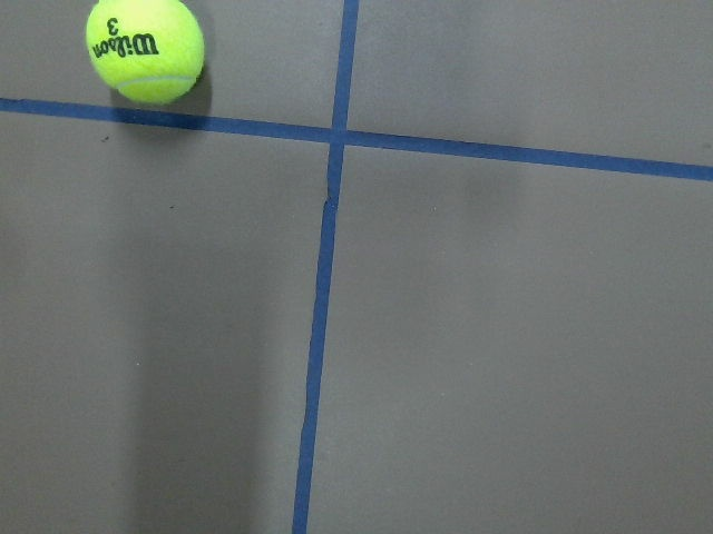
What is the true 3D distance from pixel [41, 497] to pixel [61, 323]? Best guess: 0.125 metres.
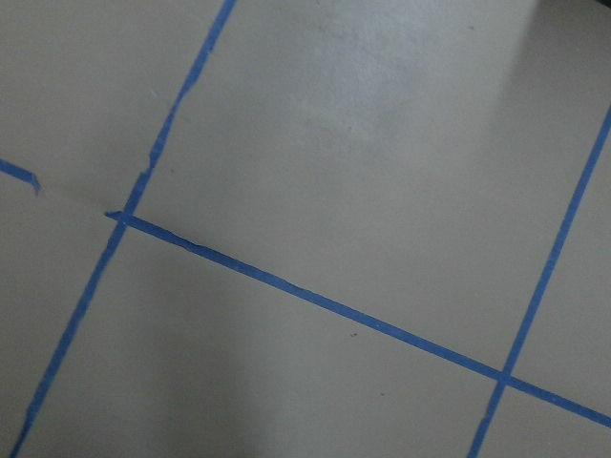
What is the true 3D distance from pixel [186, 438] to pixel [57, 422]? Best guess: 0.116 metres.
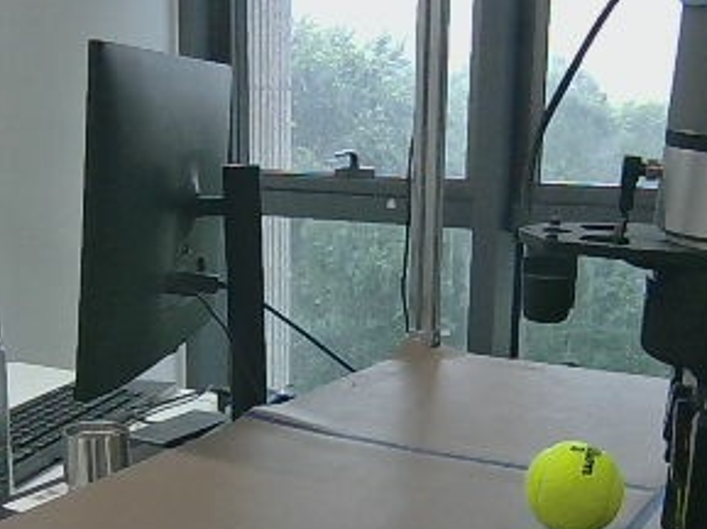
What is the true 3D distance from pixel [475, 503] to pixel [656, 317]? Best guess: 0.382 metres.
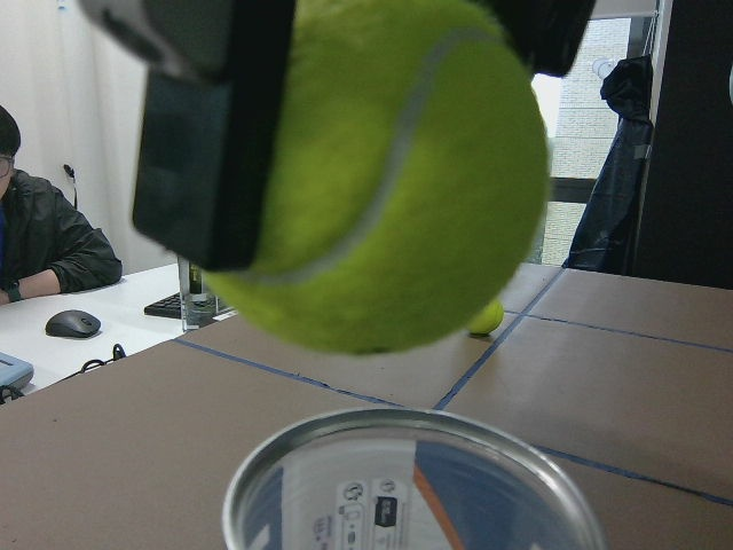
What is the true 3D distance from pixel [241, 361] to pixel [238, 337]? Best guess: 0.085 metres.
